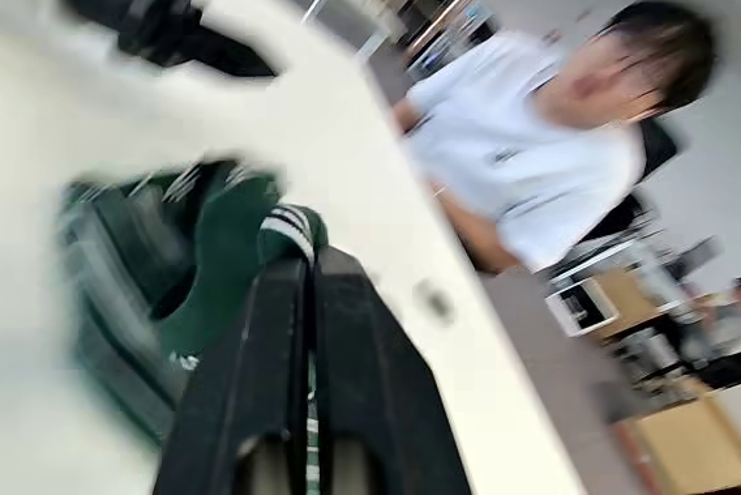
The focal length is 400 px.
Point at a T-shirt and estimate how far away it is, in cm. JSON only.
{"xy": [544, 180], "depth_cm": 85.4}
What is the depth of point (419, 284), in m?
0.50
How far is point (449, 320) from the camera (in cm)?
48.6
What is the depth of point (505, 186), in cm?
87.9
